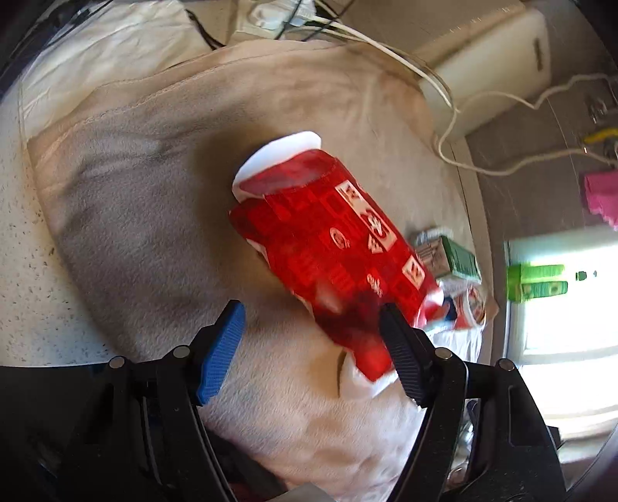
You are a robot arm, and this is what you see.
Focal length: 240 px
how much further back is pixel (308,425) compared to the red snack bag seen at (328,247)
2.0 cm farther.
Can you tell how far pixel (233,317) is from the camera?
Around 10.2 cm.
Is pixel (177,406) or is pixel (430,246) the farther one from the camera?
Probably pixel (430,246).
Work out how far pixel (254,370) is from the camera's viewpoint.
Its depth is about 13.6 cm.
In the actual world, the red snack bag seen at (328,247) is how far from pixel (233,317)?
Around 6.3 cm.
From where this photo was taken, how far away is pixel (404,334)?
Depth: 8.8 cm.
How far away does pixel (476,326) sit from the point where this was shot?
It's roughly 27.0 cm from the lens.
